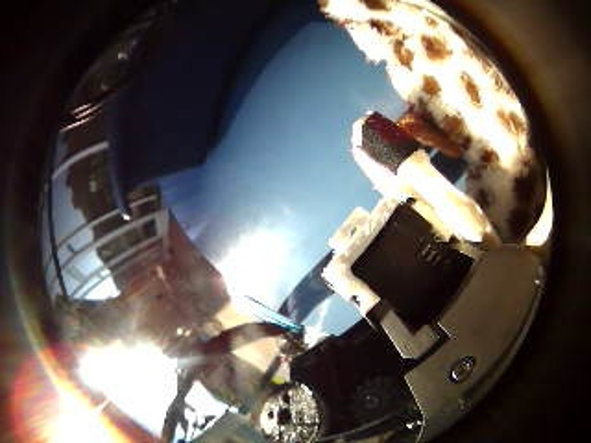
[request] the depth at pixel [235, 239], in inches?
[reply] I'd say 6 in.
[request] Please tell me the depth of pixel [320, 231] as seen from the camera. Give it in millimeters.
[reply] The depth is 110 mm.
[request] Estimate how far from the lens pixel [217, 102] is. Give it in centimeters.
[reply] Looks like 9 cm.
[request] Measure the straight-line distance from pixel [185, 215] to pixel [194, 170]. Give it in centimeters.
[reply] That's roughly 10 cm.
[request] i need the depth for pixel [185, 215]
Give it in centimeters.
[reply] Somewhere near 21 cm.
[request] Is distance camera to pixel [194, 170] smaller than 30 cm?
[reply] yes
